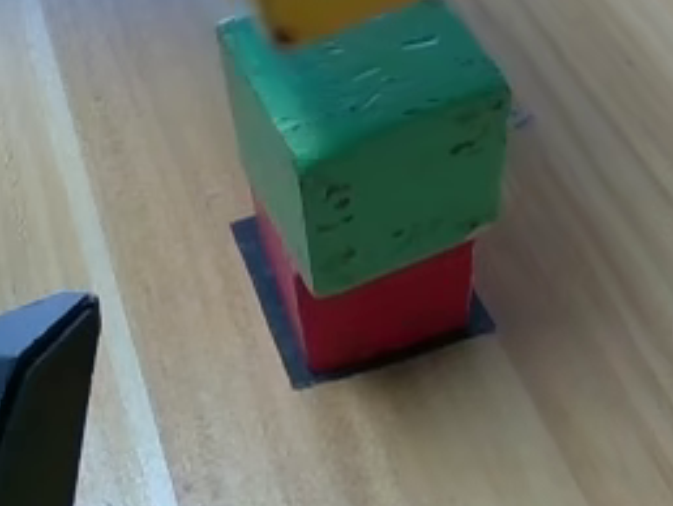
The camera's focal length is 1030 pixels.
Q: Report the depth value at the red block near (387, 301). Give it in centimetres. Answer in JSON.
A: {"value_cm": 22.3}
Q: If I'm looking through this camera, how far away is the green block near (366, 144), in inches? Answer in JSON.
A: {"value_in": 6.9}
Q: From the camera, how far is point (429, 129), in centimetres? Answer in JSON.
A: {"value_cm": 17.7}
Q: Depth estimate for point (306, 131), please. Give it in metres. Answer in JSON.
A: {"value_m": 0.175}
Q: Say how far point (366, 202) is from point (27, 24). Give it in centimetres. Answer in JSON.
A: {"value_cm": 19.0}
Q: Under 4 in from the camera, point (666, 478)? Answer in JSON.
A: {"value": false}
